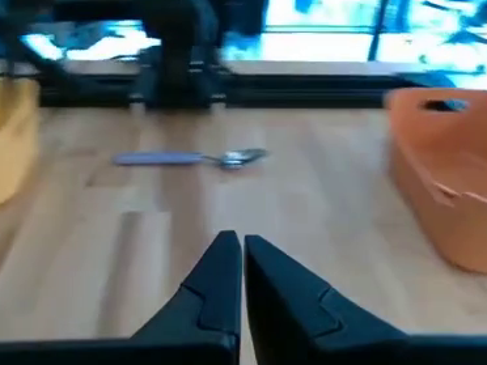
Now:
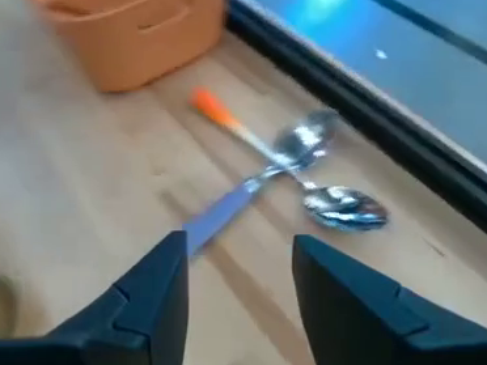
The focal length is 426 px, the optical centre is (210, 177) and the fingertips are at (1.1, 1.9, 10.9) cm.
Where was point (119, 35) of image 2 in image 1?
out of view
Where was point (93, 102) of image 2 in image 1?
[435, 266]
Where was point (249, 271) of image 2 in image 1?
out of view
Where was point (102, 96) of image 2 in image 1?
[447, 265]
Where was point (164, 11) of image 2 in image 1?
out of view
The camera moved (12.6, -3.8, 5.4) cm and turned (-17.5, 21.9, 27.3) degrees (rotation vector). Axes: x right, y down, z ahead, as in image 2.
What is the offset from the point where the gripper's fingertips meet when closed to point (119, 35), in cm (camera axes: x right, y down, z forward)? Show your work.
Same point in image 1: out of view, so can't triangulate
Depth by eye ≈ 28.9 cm
Right of the camera = (x - centre x) · depth / focal length = (119 - 210) · 28.9 / 426 = -6.2 cm
Down from the camera = (y - centre y) · depth / focal length = (35 - 177) · 28.9 / 426 = -9.6 cm
Offset = (right, down, depth) - fingertips = (-6.2, -9.6, 28.9) - (1.1, 1.9, 10.9) = (-7.3, -11.5, 18.0) cm
Between the fingers? no
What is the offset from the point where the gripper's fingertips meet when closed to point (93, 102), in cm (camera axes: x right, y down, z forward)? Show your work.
Same point in image 1: (435, 266)
Lens distortion: small
Without the rotation = (435, 266) rotated by (17.5, -21.9, -27.3) degrees = (245, 70)
Parallax in x = 245 - 93 = 152 px
Pixels from centre = 245 - 210 = 35 px
Depth = (focal length · move right - pixels from centre · move ahead) / parallax = (426 · 12.6 - 35 · 5.4) / 152 = (5367.6 - 189) / 152 = 5178.6 / 152 = 34.1 cm
Right of the camera = (x - centre x) · depth / focal length = (93 - 210) · 34.1 / 426 = -9.4 cm
Down from the camera = (y - centre y) · depth / focal length = (102 - 177) · 34.1 / 426 = -6.0 cm
Offset = (right, down, depth) - fingertips = (-9.4, -6.0, 34.1) - (1.1, 1.9, 10.9) = (-10.5, -7.9, 23.2) cm
Between the fingers? no
